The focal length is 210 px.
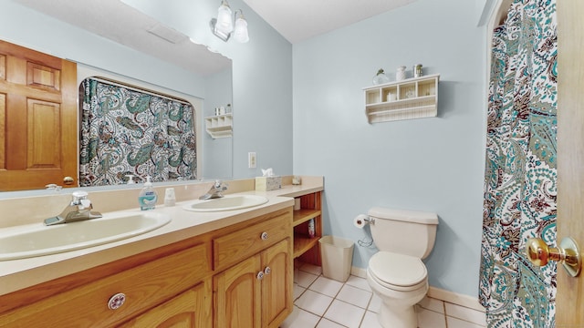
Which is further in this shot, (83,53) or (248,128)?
(248,128)

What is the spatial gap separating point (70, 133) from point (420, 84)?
2.16 meters

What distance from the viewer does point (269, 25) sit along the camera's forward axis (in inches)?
78.2

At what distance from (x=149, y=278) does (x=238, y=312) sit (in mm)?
492

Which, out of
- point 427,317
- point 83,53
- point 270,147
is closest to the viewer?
point 83,53

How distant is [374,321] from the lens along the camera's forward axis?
4.56 feet

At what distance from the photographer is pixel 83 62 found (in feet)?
3.20

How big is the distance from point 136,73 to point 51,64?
1.05 ft

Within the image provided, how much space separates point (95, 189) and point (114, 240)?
57 cm

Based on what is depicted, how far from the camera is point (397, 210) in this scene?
5.54ft

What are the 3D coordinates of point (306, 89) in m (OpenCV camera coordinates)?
(0.15, -0.78, 2.20)

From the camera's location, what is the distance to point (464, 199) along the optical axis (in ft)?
5.00

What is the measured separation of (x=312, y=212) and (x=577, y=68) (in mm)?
1784

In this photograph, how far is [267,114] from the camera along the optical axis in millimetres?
2002

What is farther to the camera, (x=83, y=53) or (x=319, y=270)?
(x=319, y=270)

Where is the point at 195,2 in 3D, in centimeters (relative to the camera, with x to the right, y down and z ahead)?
(-63, -107, 138)

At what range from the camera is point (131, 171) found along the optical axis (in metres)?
1.14

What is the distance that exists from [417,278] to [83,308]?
1.45 meters

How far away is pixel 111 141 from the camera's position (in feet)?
3.50

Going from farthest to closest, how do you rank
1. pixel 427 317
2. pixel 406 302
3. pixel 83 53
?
pixel 427 317
pixel 406 302
pixel 83 53

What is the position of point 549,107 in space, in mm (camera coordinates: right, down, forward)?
(739, -163, 602)

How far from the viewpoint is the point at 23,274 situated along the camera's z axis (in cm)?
46

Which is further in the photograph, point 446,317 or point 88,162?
point 446,317
